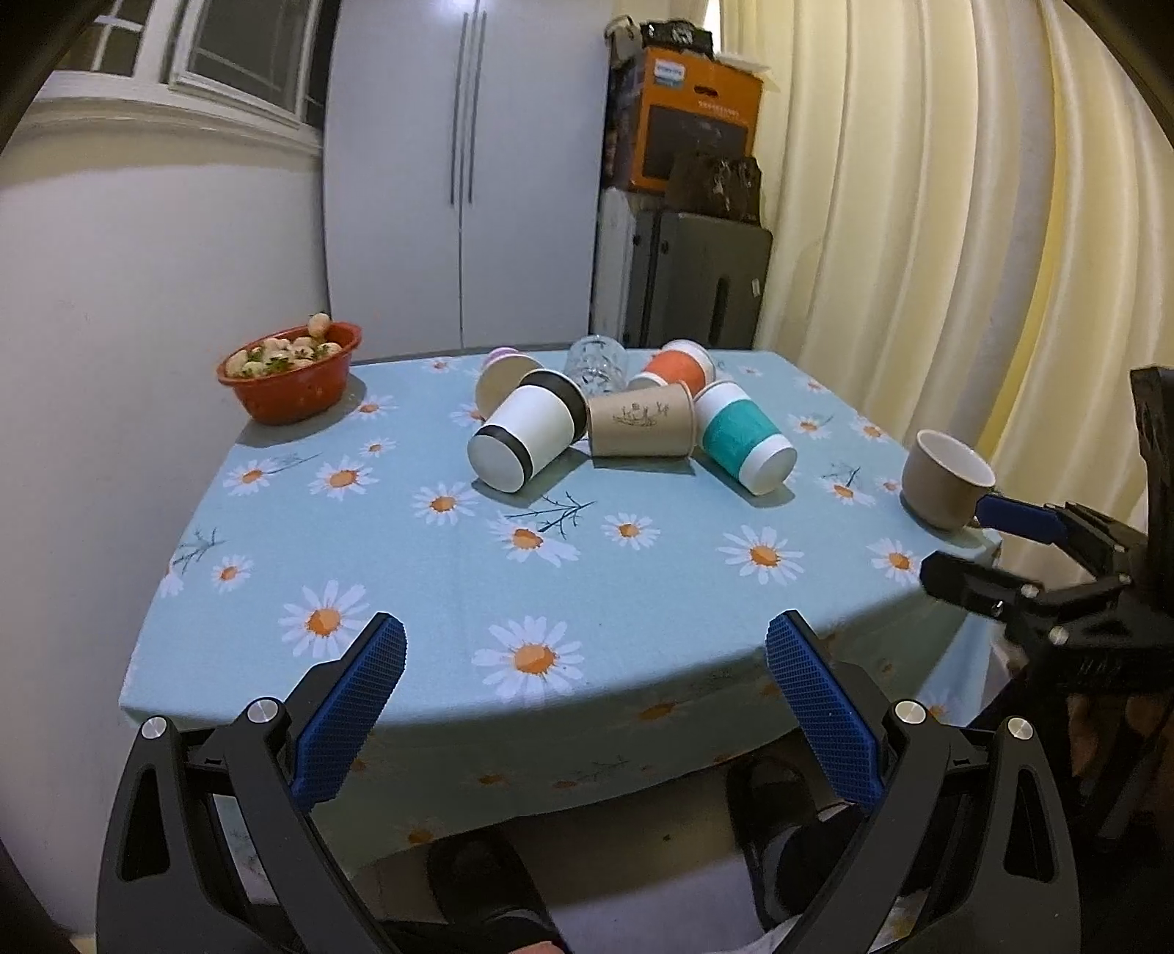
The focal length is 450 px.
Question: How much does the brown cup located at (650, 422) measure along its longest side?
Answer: It's 8.9cm long.

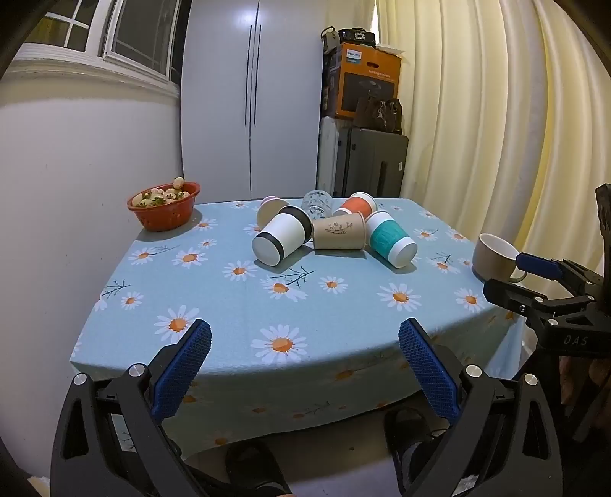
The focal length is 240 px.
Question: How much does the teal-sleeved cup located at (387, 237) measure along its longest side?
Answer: It's 10.8cm long.

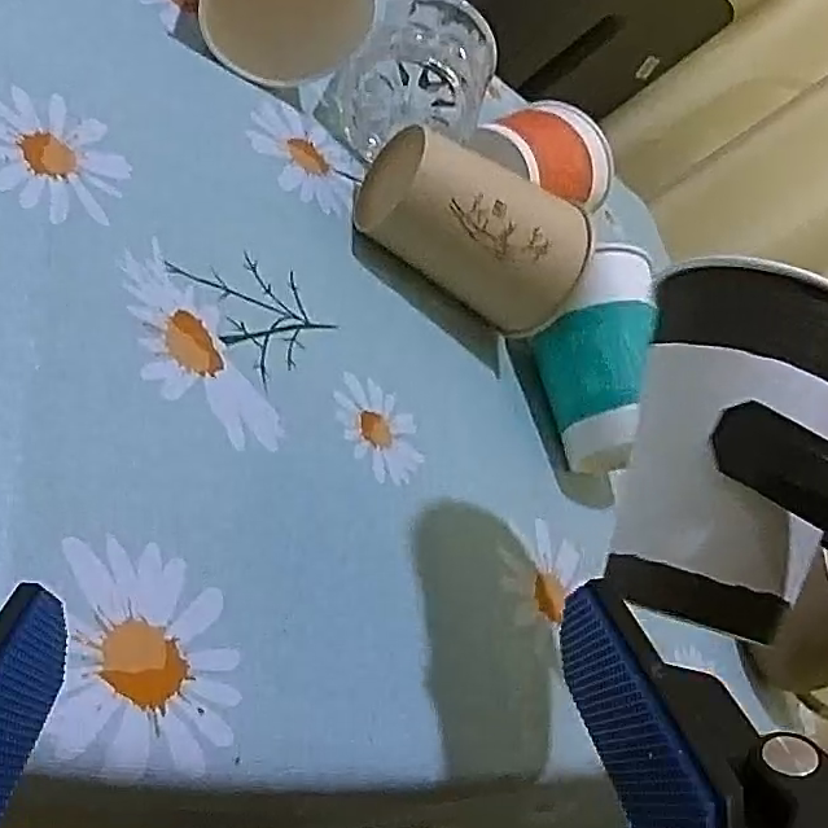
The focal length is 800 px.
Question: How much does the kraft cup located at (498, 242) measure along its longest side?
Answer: It's 10.0cm long.

